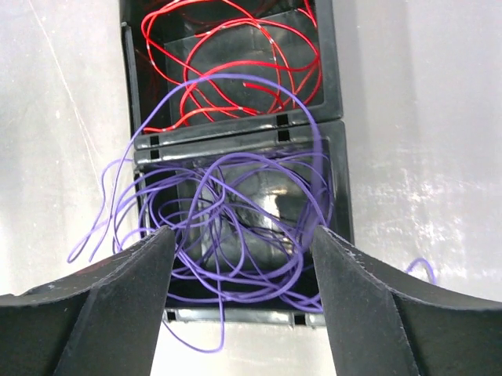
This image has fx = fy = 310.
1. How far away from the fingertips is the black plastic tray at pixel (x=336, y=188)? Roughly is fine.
6 centimetres
